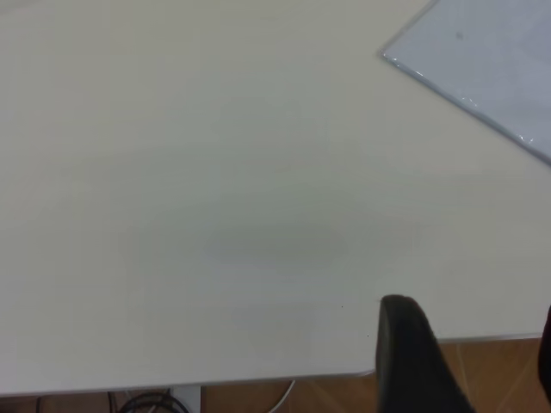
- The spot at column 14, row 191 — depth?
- Around 52.2 cm
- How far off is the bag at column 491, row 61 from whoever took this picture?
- Around 58.7 cm
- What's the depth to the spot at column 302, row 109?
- Around 56.5 cm
